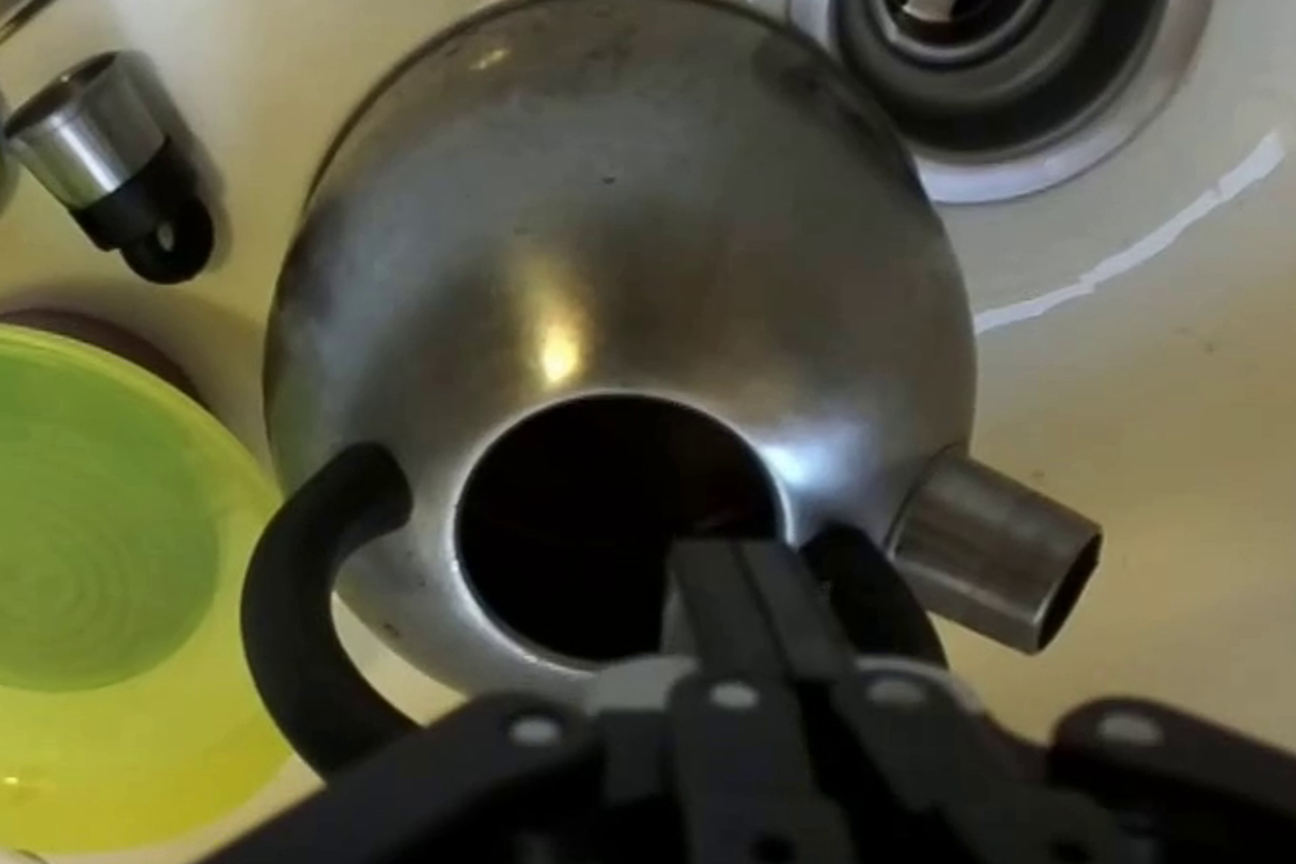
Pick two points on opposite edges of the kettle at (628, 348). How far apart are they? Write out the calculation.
True span ~ 17.7 cm
Opposite edges: (266, 411), (964, 291)
Span in pixels = sqrt((964 - 266)**2 + (411 - 291)**2) = 708 px
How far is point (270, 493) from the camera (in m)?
0.39
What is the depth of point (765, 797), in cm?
10.4
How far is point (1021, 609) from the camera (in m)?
0.32
